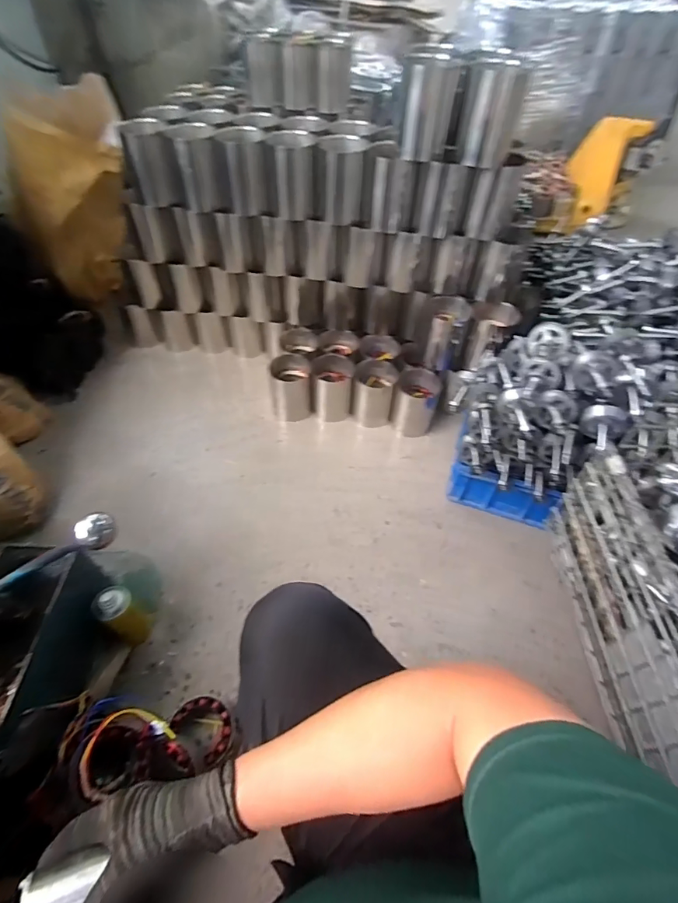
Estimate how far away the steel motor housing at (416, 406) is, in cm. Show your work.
Edges: (424, 368), (405, 437)
Actual size ≈ 20.9 cm
Apparent size = √((424 − 405)² + (437 − 368)²) = 72 px
Focal length ≈ 440 px
Distance = focal length × actual size ÷ apparent size = 440 × 20.9 ÷ 72 = 127.7 cm
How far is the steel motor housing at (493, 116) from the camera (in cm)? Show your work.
Edges: (501, 50), (484, 168)
Actual size ≈ 25.6 cm
Apparent size = √((501 − 484)² + (168 − 50)²) = 119 px
Distance = focal length × actual size ÷ apparent size = 440 × 25.6 ÷ 119 = 94.7 cm
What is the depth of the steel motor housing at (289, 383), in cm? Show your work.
Edges: (289, 353), (289, 422)
Actual size ≈ 20.3 cm
Apparent size = 422 − 353 = 69 px
Distance = focal length × actual size ÷ apparent size = 440 × 20.3 ÷ 69 = 129.4 cm
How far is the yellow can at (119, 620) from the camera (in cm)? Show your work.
Edges: (100, 592), (147, 639)
Actual size ≈ 12.7 cm
Apparent size = √((147 − 100)² + (639 − 592)²) = 66 px
Distance = focal length × actual size ÷ apparent size = 440 × 12.7 ÷ 66 = 84.7 cm
